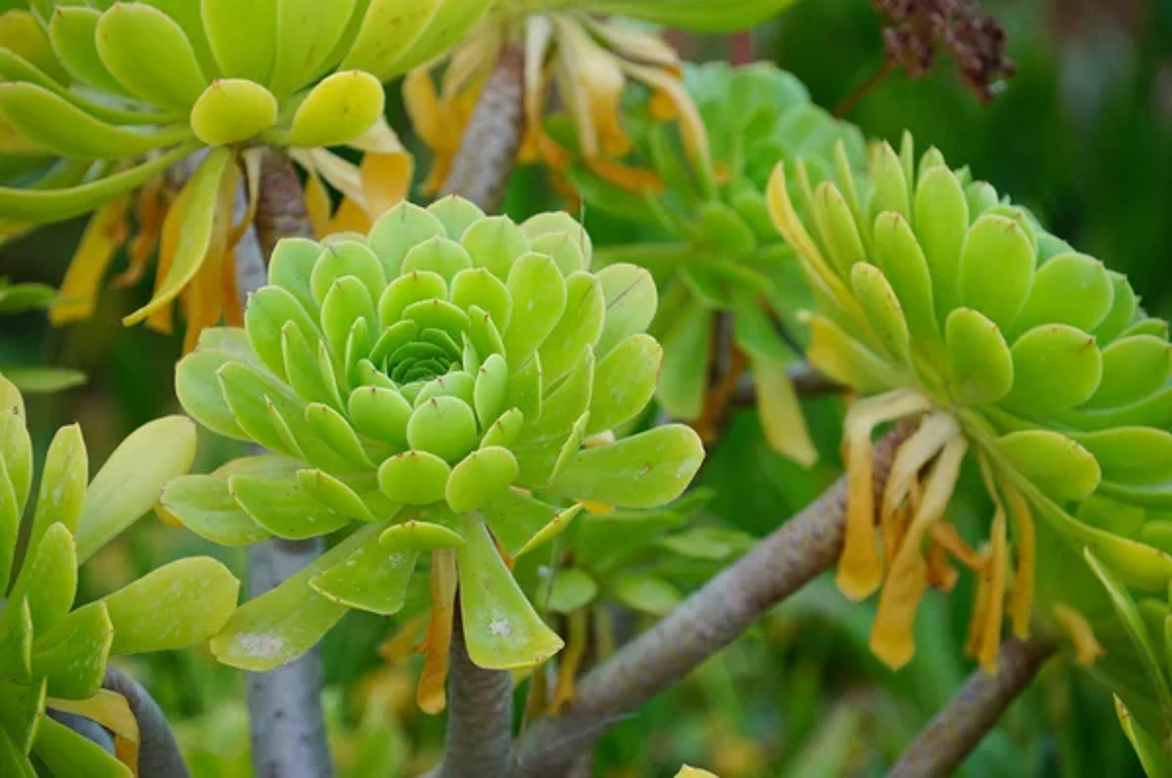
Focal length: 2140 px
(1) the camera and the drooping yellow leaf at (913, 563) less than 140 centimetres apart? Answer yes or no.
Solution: Yes
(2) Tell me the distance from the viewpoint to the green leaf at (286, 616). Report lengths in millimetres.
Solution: 617 millimetres
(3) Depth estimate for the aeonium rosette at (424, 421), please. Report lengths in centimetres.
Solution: 59.2 centimetres
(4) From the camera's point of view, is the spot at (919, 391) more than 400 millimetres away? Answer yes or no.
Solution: Yes
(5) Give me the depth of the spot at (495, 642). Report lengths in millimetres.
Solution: 600 millimetres
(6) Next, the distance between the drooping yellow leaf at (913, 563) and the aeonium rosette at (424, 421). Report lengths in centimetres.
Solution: 19.5 centimetres
